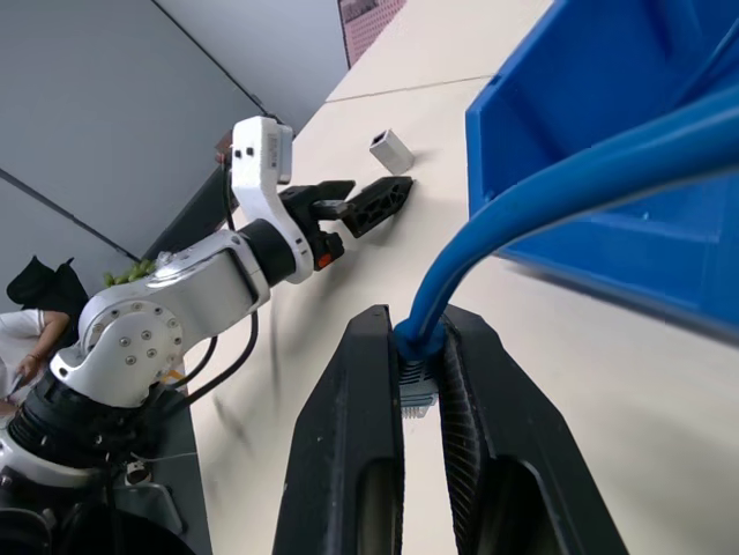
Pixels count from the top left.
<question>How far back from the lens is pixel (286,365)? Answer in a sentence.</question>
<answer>The camera sees pixel (286,365) at a depth of 34.0 centimeters.</answer>
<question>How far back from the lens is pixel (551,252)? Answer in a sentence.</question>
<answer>The camera sees pixel (551,252) at a depth of 17.0 centimeters.</answer>
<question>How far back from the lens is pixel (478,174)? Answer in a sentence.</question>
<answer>The camera sees pixel (478,174) at a depth of 20.4 centimeters.</answer>
